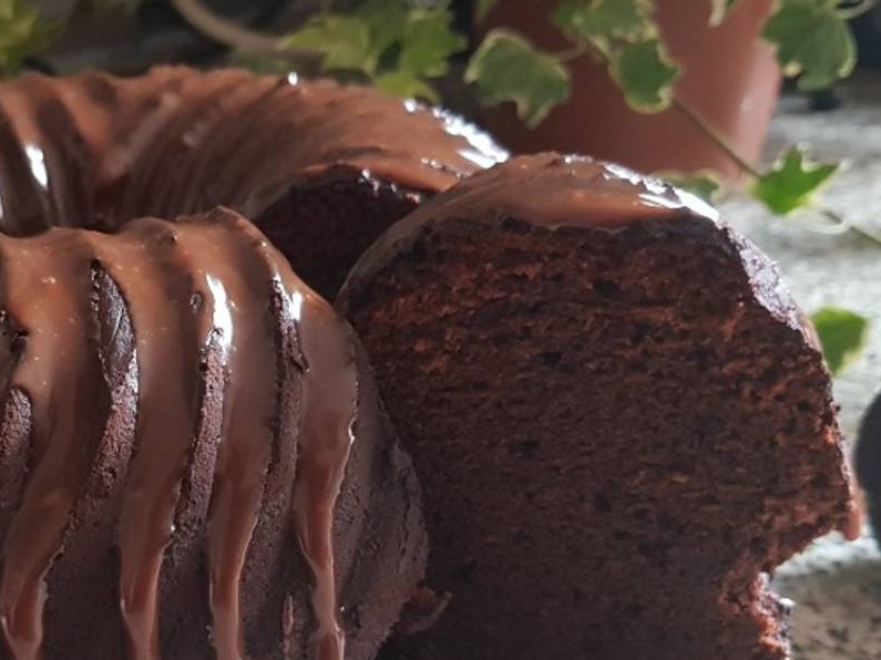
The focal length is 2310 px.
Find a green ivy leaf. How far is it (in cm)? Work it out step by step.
Location: (519, 75)
Endpoints: (474, 51), (563, 100)
Size in the image = √((563 - 474)² + (100 - 51)²) = 102 px
Real size ≈ 2.8 cm
Depth = focal length · real size / size in the image = 2310 · 2.8 / 102 = 63.4 cm
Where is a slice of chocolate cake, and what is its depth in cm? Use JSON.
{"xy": [601, 435], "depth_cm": 46.6}
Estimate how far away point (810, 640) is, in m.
0.55
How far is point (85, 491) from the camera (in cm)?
42.0
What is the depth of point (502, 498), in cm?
47.6
